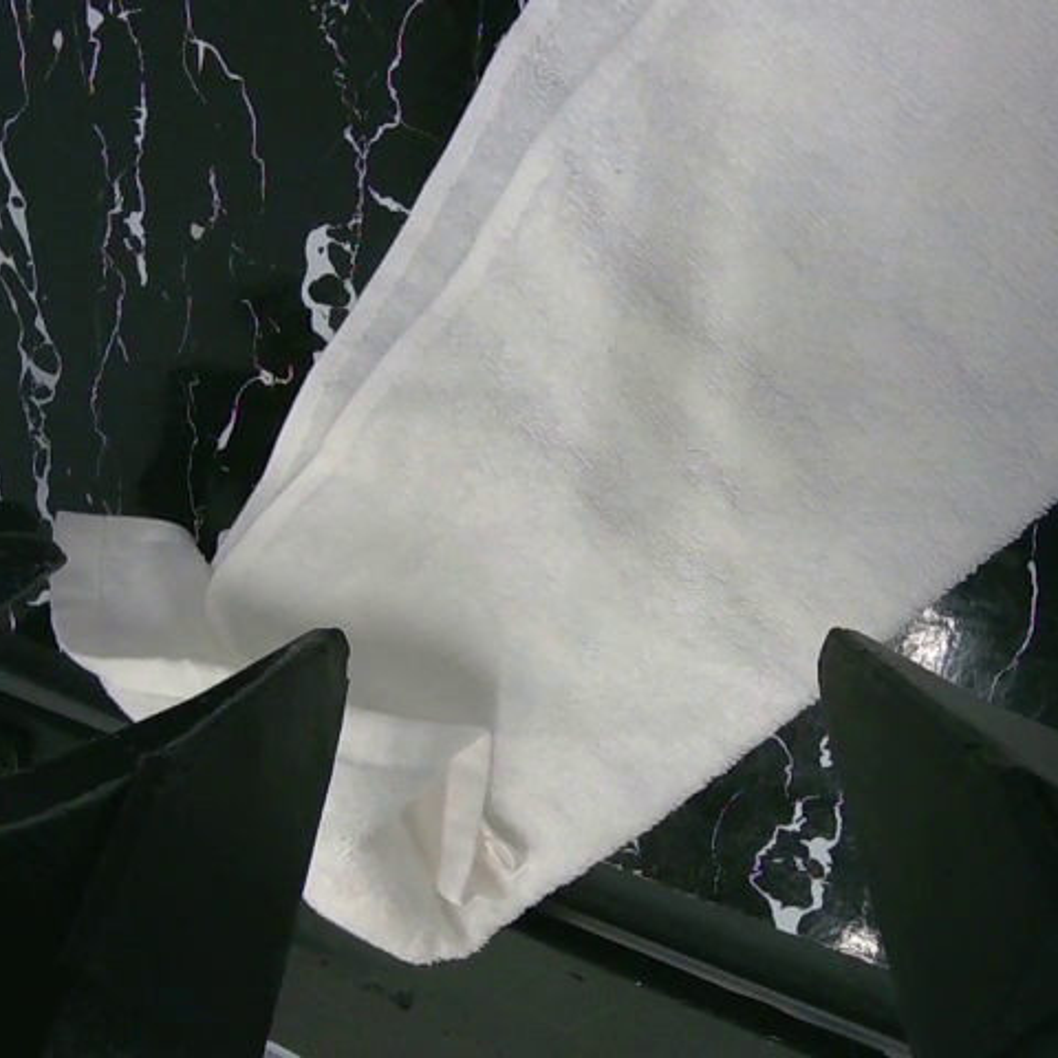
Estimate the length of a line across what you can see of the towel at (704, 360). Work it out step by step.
True size ~ 19.2 cm
Edges: (479, 94), (913, 607)
Size in pixels = sqrt((913 - 479)**2 + (607 - 94)**2) = 672 px
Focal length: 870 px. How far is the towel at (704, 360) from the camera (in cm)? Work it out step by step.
Depth = focal length * true size / size in pixels = 870 * 19.2 / 672 = 24.9 cm
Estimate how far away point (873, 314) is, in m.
0.220
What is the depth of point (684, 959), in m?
0.303
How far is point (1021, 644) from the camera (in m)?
0.229
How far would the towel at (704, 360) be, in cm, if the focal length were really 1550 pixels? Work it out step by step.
Depth = focal length * true size / size in pixels = 1550 * 19.2 / 672 = 44.3 cm
